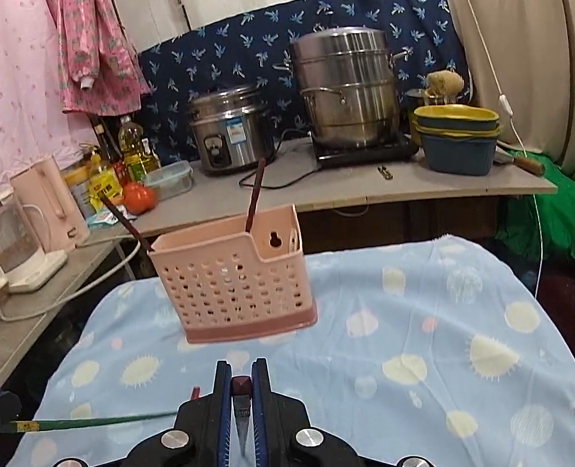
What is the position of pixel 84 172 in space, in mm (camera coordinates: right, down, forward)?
(-632, -217, 947)

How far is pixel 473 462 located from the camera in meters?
0.216

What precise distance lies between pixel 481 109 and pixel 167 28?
3.817 feet

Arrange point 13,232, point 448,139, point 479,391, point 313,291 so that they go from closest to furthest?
point 479,391, point 313,291, point 13,232, point 448,139

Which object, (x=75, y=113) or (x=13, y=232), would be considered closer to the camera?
(x=13, y=232)

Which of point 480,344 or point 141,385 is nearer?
point 480,344

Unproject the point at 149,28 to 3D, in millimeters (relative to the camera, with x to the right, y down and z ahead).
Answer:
(-525, -878, 1160)

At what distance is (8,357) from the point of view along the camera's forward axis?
0.388 meters

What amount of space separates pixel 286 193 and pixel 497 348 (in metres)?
0.593

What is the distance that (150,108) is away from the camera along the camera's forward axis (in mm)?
1251

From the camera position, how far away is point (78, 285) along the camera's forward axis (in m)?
0.581

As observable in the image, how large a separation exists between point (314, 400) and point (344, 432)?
5.2cm

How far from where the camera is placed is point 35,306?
1.698ft

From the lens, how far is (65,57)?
91.3 cm

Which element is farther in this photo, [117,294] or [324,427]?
[117,294]

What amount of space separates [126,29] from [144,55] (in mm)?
221

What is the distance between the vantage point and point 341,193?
2.476ft

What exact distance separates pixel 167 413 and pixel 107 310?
28.7 centimetres

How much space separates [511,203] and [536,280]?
0.899 feet

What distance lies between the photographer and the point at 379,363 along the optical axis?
35.0 cm

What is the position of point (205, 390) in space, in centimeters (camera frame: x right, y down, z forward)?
(-9.4, 18.3, 36.4)

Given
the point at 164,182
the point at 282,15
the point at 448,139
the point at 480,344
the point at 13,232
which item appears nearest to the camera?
the point at 480,344

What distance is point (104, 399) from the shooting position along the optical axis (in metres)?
0.363
